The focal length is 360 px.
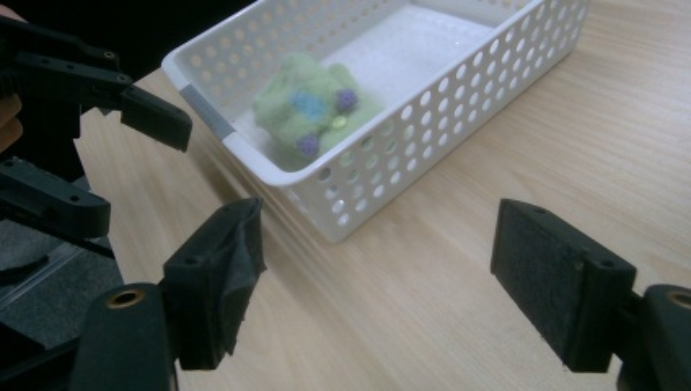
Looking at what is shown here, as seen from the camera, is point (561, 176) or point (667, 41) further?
point (667, 41)

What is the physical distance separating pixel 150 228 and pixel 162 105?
135 millimetres

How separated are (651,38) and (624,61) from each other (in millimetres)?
34

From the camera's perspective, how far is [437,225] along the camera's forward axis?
0.233m

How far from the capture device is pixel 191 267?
6.4cm

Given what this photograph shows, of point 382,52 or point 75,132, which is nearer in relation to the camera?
point 75,132

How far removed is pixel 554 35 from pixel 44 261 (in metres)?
1.602

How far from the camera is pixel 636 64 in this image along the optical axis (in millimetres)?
271

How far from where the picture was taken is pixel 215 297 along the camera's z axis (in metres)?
0.068

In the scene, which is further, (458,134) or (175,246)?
(175,246)

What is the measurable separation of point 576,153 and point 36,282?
158.1 centimetres

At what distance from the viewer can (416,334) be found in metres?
0.197

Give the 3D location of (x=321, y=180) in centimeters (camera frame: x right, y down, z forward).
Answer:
(-1.2, -0.8, 18.8)

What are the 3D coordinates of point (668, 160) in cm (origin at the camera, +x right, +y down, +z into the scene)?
(20.2, -2.2, 22.0)

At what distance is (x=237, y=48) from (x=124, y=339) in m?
0.317

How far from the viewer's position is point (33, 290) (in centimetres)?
118.8

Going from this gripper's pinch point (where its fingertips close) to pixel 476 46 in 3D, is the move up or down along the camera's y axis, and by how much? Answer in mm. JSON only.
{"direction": "up", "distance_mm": 91}

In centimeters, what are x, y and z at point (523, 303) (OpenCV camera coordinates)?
(4.4, 2.7, 8.7)

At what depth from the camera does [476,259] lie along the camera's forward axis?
0.698 feet

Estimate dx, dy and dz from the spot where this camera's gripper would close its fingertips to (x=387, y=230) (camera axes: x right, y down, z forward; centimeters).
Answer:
(2.0, 1.7, 12.7)

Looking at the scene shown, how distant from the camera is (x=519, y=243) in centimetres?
8.9

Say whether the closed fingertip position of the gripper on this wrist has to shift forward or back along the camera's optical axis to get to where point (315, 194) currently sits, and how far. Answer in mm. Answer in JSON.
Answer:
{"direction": "forward", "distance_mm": 78}

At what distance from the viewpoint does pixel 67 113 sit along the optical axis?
0.645 ft

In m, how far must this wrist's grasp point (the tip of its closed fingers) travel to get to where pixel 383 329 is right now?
0.115

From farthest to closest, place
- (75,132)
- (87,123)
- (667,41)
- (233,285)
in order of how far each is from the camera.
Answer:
(87,123) → (667,41) → (75,132) → (233,285)

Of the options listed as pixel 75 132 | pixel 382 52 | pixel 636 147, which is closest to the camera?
pixel 75 132

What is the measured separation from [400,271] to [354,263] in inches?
1.20
